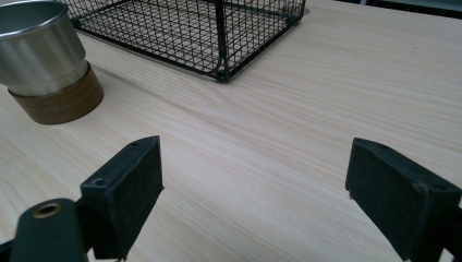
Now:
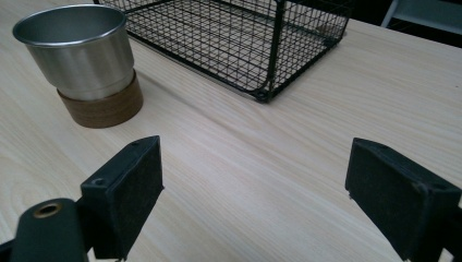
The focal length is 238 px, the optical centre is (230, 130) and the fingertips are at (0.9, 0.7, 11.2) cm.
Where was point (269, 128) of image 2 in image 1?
[229, 105]
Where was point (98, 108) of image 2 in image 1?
[52, 103]
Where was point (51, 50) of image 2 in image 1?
out of view
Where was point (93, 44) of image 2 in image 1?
[32, 34]
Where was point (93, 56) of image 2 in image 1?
[35, 46]
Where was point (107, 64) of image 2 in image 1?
[53, 55]
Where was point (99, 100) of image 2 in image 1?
[52, 94]
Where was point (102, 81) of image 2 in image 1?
[52, 73]
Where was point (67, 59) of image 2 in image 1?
[7, 52]
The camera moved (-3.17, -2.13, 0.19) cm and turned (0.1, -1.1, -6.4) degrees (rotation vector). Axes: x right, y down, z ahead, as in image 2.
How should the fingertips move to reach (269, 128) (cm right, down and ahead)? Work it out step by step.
Match in image 1: (229, 105)
Lens distortion: small
Corrected for the turn = (229, 105) rotated by (-0.1, 1.1, 6.4) degrees = (236, 106)
Disparity in x = 236 − 269 = -33 px
Pixels from centre = 236 − 230 = 6 px
Depth = (focal length × move right − pixels from centre × move ahead) ÷ disparity = (238 × (-3.17) − 6 × 0.19) ÷ (-33) = (-754.46 − 1.14) ÷ (-33) = -755.6 ÷ (-33) = 22.9 cm
Right of the camera = (x − centre x) × depth ÷ focal length = (269 − 230) × 22.9 ÷ 238 = 3.8 cm
Down from the camera = (y − centre y) × depth ÷ focal length = (128 − 130) × 22.9 ÷ 238 = -0.2 cm
From the fingertips = (right, down, depth) − fingertips = (3.8, -0.2, 22.9) − (0.9, 0.7, 11.2) = (2.9, -0.9, 11.7) cm
If I closed now, would that point be between the fingertips? no
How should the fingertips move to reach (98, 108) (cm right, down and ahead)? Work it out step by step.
Match in image 1: (52, 103)
Lens distortion: small
Corrected for the turn = (52, 103) rotated by (-0.1, 1.1, 6.4) degrees = (63, 85)
Disparity in x = 63 − 98 = -35 px
Pixels from centre = 63 − 230 = -167 px
Depth = (focal length × move right − pixels from centre × move ahead) ÷ disparity = (238 × (-3.17) − (-167) × 0.19) ÷ (-35) = (-754.46 − (-31.73)) ÷ (-35) = -722.73 ÷ (-35) = 20.6 cm
Right of the camera = (x − centre x) × depth ÷ focal length = (98 − 230) × 20.6 ÷ 238 = -11.4 cm
Down from the camera = (y − centre y) × depth ÷ focal length = (108 − 130) × 20.6 ÷ 238 = -1.9 cm
From the fingertips = (right, down, depth) − fingertips = (-11.4, -1.9, 20.6) − (0.9, 0.7, 11.2) = (-12.3, -2.6, 9.4) cm
If I closed now, would that point be between the fingertips? no
